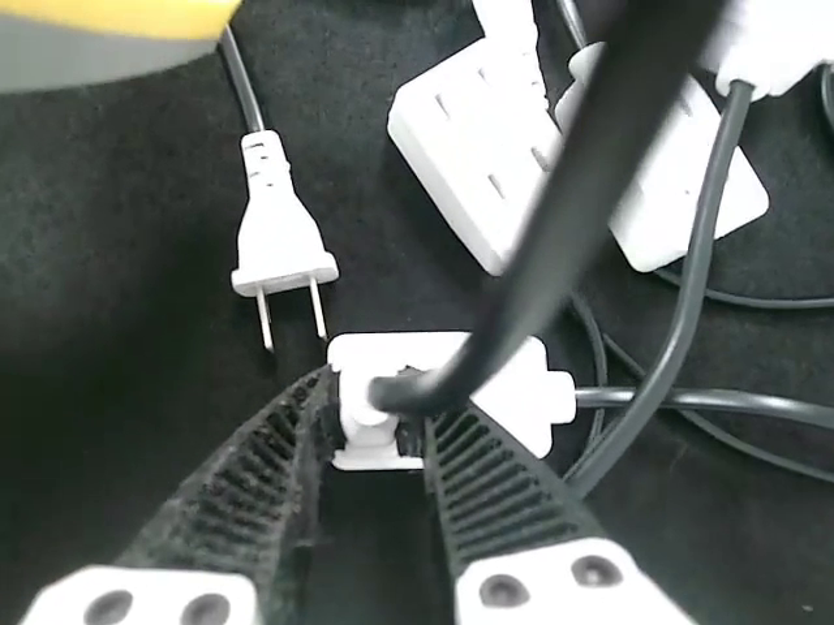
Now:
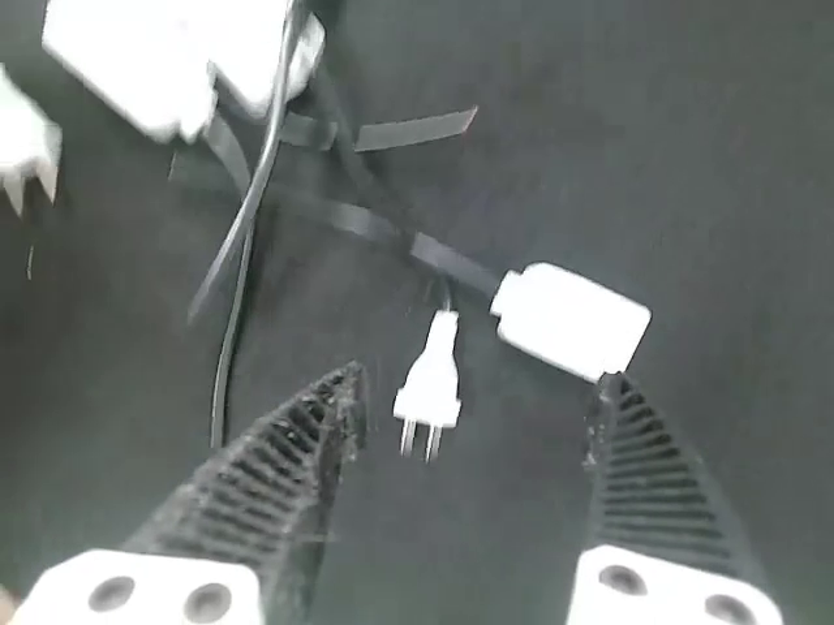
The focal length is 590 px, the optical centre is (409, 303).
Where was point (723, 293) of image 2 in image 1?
out of view
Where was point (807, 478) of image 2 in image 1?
out of view
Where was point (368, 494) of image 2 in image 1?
out of view
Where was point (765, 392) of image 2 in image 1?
out of view
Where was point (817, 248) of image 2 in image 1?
out of view
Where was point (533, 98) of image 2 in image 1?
out of view
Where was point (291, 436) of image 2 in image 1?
on the gripper
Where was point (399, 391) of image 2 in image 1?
out of view
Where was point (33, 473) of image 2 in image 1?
out of view
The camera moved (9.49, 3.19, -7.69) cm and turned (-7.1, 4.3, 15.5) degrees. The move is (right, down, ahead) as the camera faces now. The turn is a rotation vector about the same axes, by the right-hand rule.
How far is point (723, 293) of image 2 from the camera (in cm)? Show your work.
Same point in image 1: out of view, so can't triangulate
Estimated depth: about 25.2 cm
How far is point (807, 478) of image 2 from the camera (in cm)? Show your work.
Same point in image 1: out of view, so can't triangulate
Estimated depth: about 26.3 cm
